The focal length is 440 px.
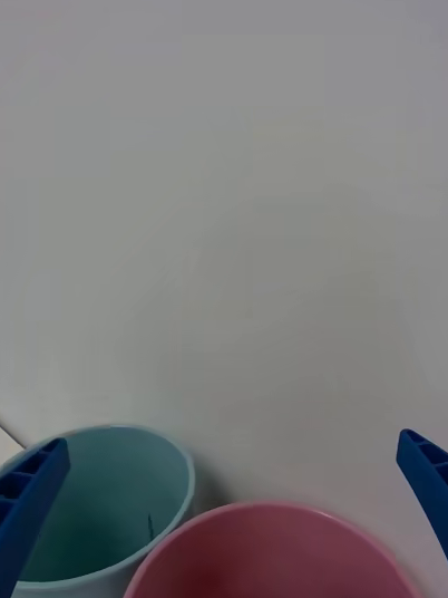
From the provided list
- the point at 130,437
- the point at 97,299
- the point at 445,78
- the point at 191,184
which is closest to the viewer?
the point at 445,78

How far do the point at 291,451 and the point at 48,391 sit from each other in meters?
0.408

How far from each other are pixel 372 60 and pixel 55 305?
411mm

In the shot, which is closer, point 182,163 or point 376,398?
point 376,398

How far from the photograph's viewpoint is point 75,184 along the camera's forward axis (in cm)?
40.0

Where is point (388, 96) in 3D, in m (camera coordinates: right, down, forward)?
(0.074, -0.091, 0.200)

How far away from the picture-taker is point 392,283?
22.0 cm

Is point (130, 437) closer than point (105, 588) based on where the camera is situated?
No

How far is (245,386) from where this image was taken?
1.034ft

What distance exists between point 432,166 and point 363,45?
6.4cm

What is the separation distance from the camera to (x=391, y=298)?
0.223m

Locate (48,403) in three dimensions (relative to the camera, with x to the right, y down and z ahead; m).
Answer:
(-0.244, 0.145, 0.604)

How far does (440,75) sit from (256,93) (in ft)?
0.319

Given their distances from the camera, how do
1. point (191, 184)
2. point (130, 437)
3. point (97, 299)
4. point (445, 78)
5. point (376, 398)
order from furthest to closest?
point (97, 299) > point (130, 437) > point (191, 184) > point (376, 398) > point (445, 78)

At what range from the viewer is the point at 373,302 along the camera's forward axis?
0.230 m

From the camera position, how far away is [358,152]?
216mm

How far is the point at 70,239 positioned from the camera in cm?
43.3

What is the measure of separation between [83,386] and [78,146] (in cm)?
26.7

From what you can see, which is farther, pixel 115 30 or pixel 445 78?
pixel 115 30

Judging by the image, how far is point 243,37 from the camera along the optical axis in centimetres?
24.4

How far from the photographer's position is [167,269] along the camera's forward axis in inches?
13.44

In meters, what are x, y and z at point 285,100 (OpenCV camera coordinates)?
(0.033, -0.104, 0.236)

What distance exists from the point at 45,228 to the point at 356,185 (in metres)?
0.351
